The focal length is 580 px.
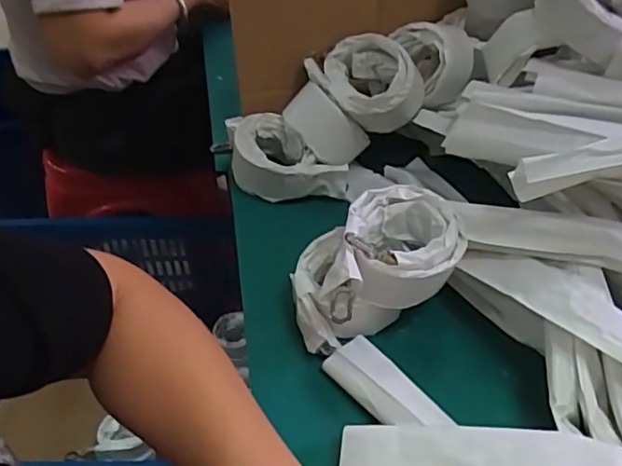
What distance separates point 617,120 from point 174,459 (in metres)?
0.434

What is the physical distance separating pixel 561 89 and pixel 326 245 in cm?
24.4

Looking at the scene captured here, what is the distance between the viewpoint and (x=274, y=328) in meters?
0.531

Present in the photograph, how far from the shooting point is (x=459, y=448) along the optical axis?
0.385m

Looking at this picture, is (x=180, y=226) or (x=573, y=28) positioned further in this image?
(x=180, y=226)

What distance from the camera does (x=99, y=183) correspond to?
1.115 metres

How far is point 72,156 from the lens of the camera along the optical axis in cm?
112.8

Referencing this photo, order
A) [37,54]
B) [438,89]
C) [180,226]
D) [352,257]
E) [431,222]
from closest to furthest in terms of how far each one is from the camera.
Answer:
[352,257]
[431,222]
[438,89]
[37,54]
[180,226]

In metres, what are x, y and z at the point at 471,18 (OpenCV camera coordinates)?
(0.171, -0.230, 0.621)

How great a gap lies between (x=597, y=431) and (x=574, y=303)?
94mm

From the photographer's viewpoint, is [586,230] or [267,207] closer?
[586,230]

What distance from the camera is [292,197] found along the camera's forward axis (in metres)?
0.618

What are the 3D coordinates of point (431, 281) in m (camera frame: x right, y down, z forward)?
(0.093, 0.038, 0.448)

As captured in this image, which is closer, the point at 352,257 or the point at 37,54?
the point at 352,257

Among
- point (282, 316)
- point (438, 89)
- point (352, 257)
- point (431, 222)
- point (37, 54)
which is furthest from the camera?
point (37, 54)

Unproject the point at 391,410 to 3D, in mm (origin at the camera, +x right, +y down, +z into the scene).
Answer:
(59, 132, 428)

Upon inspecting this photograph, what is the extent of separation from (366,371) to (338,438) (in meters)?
0.058

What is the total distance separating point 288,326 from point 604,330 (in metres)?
0.252

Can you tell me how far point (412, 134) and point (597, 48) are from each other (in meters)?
0.215

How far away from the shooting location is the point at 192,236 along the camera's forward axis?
108.0 cm

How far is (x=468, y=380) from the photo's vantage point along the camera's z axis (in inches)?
18.45

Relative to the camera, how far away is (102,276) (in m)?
0.358

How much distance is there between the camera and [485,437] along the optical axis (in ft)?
1.274
